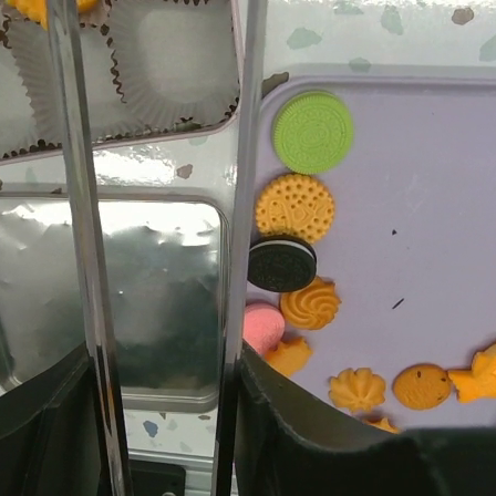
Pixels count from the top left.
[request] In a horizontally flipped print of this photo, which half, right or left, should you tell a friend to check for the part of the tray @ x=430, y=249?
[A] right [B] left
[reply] B
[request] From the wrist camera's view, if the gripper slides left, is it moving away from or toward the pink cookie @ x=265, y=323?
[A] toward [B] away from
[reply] B
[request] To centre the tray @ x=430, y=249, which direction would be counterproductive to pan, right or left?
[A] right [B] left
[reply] B
